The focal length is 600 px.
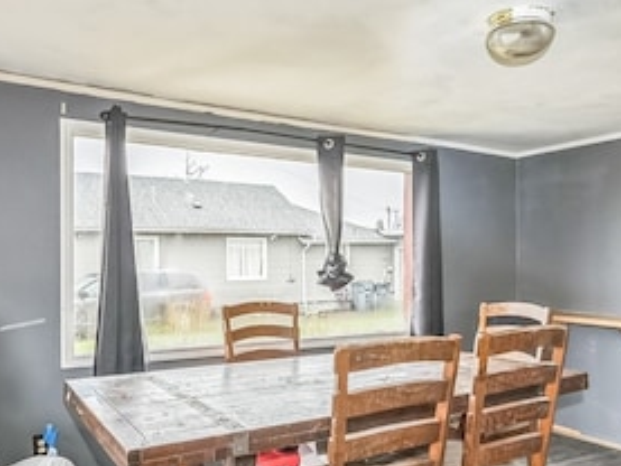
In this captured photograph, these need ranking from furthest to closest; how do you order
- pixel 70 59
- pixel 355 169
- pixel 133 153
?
pixel 355 169
pixel 133 153
pixel 70 59

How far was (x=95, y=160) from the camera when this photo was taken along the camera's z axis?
3462 mm

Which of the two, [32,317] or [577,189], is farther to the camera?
[577,189]

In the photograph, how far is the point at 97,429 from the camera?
77.3 inches

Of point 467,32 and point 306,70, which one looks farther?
point 306,70

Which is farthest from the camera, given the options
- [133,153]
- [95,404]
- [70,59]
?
[133,153]

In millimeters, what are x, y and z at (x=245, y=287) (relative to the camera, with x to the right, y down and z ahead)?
(-429, 370, 3924)

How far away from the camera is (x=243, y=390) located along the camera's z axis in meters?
2.42

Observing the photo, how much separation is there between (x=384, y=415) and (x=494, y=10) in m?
1.56

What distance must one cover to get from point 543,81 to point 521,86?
0.12 meters

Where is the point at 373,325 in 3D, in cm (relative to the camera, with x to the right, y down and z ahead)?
(48, 72, 451)

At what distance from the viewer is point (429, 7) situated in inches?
89.8

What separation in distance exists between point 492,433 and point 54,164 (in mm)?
2580

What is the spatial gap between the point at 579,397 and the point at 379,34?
135 inches

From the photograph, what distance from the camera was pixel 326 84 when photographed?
326cm

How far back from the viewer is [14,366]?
307 cm

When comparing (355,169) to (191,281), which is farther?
(355,169)

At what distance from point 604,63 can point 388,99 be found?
1.15m

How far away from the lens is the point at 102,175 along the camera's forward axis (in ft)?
11.3

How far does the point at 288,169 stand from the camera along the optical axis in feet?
13.6

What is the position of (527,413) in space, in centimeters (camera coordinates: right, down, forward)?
(83, 69, 224)

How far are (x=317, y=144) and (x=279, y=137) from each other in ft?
0.90

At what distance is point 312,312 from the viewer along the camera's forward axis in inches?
166
